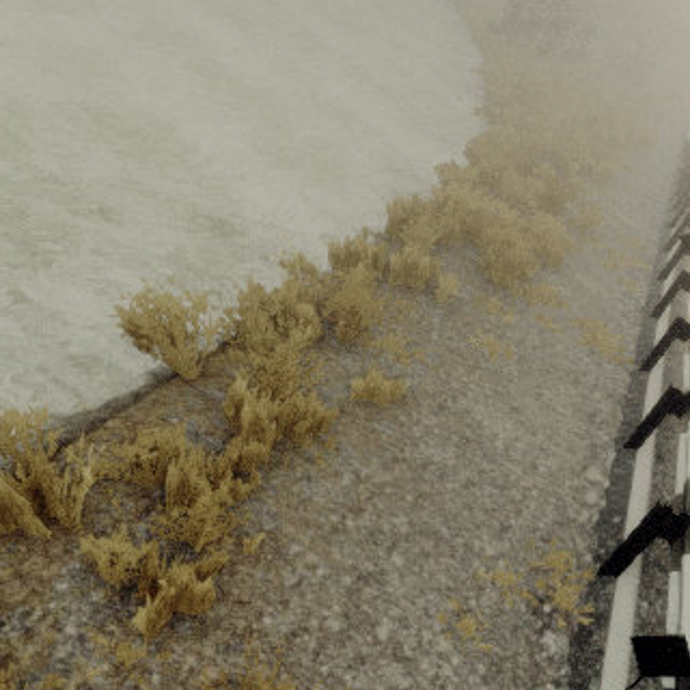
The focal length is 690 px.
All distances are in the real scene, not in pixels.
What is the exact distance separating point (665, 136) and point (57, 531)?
1185 inches

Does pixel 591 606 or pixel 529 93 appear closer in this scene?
pixel 591 606

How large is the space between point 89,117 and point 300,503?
7.32 meters

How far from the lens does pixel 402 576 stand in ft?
14.5

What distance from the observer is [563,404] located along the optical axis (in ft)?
23.1

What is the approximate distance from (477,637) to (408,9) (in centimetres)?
2978

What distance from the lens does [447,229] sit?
375 inches

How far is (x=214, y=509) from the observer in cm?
384

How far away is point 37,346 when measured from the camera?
233 inches

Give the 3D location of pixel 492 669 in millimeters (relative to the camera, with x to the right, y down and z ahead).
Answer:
(923, 2029, 4021)

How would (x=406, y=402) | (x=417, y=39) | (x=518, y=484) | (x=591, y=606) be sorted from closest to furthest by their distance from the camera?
(x=591, y=606) → (x=518, y=484) → (x=406, y=402) → (x=417, y=39)

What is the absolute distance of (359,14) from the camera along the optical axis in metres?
24.4

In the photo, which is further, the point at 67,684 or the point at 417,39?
the point at 417,39

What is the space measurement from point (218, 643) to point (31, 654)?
2.83ft

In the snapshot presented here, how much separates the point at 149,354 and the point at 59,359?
2.19 feet

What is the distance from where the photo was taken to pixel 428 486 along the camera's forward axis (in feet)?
17.3

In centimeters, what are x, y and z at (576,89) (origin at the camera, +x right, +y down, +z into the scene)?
(897, -962, 2643)

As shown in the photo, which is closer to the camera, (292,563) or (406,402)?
(292,563)

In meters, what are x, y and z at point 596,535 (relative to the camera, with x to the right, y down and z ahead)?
(2.09, 1.59, 5.36)

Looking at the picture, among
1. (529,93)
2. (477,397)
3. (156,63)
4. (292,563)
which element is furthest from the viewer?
(529,93)

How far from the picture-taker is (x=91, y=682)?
333 centimetres

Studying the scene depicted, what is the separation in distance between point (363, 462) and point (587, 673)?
2.19 metres
